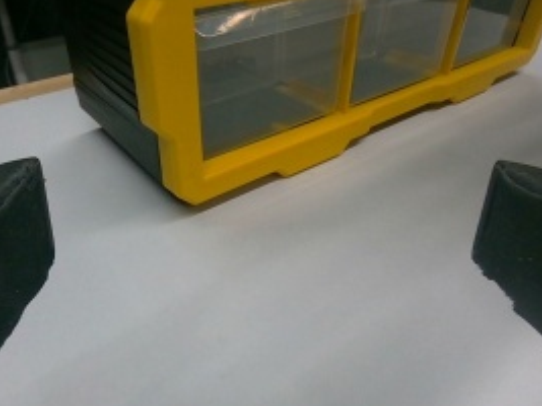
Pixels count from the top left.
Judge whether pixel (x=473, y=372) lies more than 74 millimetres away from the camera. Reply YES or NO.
YES

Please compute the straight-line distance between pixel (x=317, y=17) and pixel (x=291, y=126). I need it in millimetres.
68 millimetres

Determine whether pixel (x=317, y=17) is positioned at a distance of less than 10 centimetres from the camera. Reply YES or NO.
NO

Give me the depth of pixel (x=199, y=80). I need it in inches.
8.7 inches

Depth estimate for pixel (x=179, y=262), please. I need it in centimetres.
21.7 centimetres

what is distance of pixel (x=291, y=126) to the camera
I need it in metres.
0.281 metres

